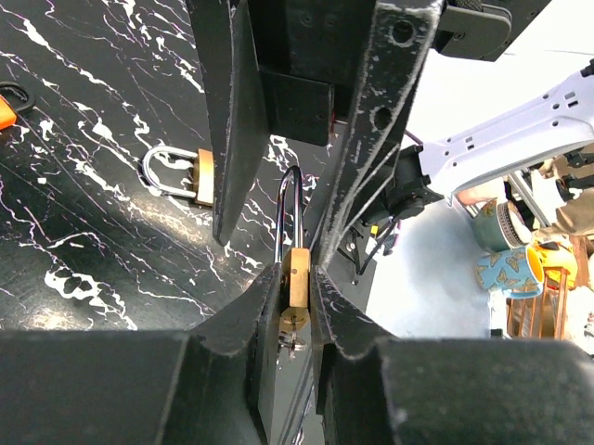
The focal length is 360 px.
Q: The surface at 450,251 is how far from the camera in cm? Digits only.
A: 78.5
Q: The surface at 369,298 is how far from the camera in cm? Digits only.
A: 56.2
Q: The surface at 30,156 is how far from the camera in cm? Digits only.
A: 31.8
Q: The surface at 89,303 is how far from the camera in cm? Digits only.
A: 31.4
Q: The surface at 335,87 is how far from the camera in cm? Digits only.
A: 18.0
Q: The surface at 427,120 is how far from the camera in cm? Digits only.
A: 79.7
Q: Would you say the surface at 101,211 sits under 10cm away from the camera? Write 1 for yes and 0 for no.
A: 0
